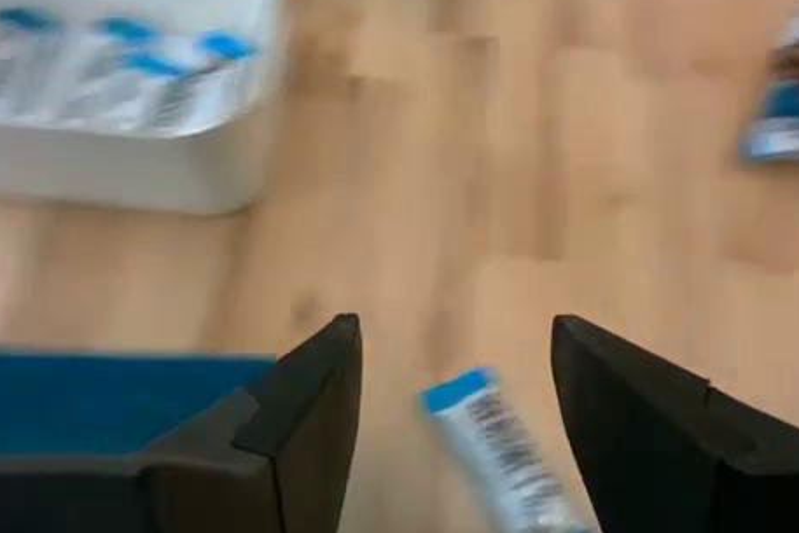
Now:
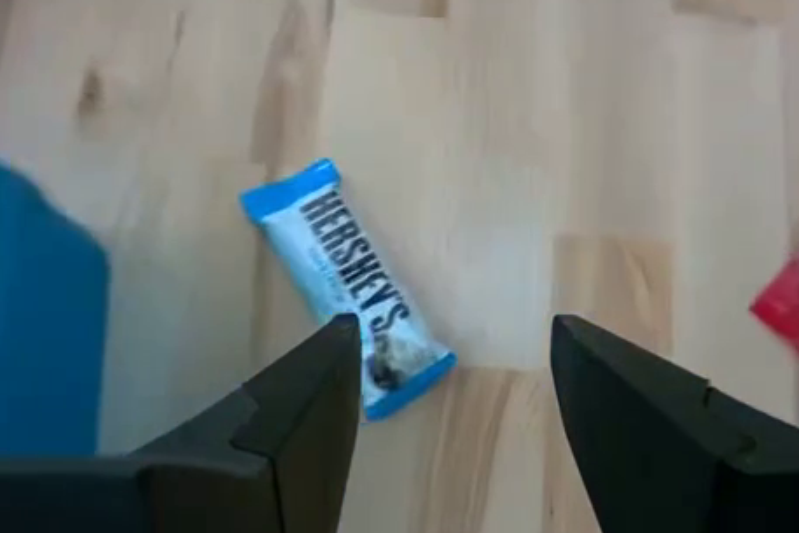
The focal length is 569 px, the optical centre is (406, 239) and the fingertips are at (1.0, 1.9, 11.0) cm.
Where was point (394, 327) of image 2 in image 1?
[544, 504]
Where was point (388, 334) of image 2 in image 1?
[540, 510]
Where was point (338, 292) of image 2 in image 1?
[499, 474]
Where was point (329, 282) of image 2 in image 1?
[492, 466]
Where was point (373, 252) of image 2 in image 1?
[523, 442]
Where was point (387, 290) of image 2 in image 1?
[535, 473]
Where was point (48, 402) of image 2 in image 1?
out of view
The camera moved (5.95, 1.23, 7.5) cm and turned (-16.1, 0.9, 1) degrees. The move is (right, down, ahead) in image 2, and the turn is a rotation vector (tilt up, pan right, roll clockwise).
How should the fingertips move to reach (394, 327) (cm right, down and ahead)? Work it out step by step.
Same point in image 1: (544, 504)
Lens distortion: small
Corrected for the turn = (544, 504) rotated by (16.1, -0.9, -1) degrees = (527, 325)
Disparity in x = 527 - 394 = 133 px
Pixels from centre = 527 - 406 = 121 px
Depth = (focal length * move right - pixels from centre * move ahead) / disparity = (569 * 5.95 - 121 * 7.5) / 133 = (3385.55 - 907.5) / 133 = 2478.05 / 133 = 18.6 cm
Right of the camera = (x - centre x) * depth / focal length = (394 - 406) * 18.6 / 569 = -0.4 cm
Down from the camera = (y - centre y) * depth / focal length = (327 - 239) * 18.6 / 569 = 2.9 cm
Offset = (right, down, depth) - fingertips = (-0.4, 2.9, 18.6) - (1.0, 1.9, 11.0) = (-1.4, 1.0, 7.6) cm
Between the fingers? no
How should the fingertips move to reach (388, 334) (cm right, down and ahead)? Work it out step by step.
Same point in image 1: (540, 510)
Lens distortion: small
Corrected for the turn = (540, 510) rotated by (16.1, -0.9, -1) degrees = (523, 330)
Disparity in x = 523 - 388 = 135 px
Pixels from centre = 523 - 406 = 117 px
Depth = (focal length * move right - pixels from centre * move ahead) / disparity = (569 * 5.95 - 117 * 7.5) / 135 = (3385.55 - 877.5) / 135 = 2508.05 / 135 = 18.6 cm
Right of the camera = (x - centre x) * depth / focal length = (388 - 406) * 18.6 / 569 = -0.6 cm
Down from the camera = (y - centre y) * depth / focal length = (334 - 239) * 18.6 / 569 = 3.1 cm
Offset = (right, down, depth) - fingertips = (-0.6, 3.1, 18.6) - (1.0, 1.9, 11.0) = (-1.6, 1.2, 7.6) cm
Between the fingers? no
